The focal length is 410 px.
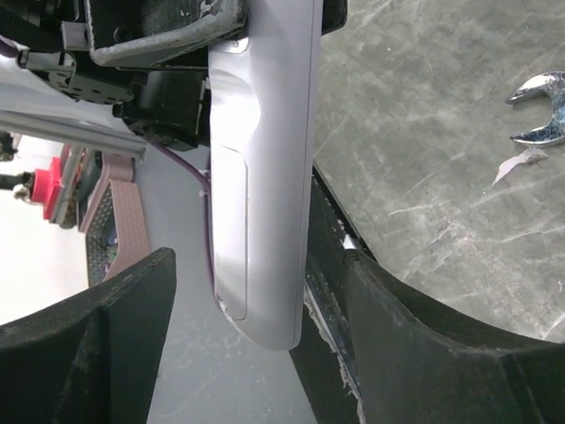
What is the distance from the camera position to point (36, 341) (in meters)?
0.066

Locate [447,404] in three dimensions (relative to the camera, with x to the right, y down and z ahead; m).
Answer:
(0.024, 0.028, 0.061)

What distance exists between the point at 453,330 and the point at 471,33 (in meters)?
0.277

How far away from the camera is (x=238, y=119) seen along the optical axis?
0.384 feet

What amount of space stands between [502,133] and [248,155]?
211mm

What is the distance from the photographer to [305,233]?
0.128m

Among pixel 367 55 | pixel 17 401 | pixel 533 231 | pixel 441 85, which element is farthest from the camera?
pixel 367 55

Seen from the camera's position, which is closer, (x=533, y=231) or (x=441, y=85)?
(x=533, y=231)

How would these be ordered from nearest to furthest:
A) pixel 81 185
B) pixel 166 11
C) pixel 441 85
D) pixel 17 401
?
1. pixel 17 401
2. pixel 166 11
3. pixel 441 85
4. pixel 81 185

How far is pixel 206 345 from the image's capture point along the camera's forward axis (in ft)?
1.647

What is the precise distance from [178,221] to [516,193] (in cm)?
46.5

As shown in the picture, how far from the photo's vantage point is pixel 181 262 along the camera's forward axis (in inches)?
23.00

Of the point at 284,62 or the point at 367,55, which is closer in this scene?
the point at 284,62

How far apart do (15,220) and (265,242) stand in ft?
11.215

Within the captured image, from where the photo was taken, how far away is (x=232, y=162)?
4.82 inches

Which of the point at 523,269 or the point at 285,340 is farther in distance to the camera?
the point at 523,269

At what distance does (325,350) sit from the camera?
1.136 ft

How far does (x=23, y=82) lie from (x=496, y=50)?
13.47 inches

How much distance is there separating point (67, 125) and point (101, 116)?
1.094 feet

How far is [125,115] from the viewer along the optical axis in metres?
0.370

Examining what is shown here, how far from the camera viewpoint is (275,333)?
5.42 inches

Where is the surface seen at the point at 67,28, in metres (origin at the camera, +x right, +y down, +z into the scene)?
(-0.081, -0.069, 0.150)

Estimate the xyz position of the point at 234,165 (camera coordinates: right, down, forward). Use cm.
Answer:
(-1.5, -1.4, 12.2)
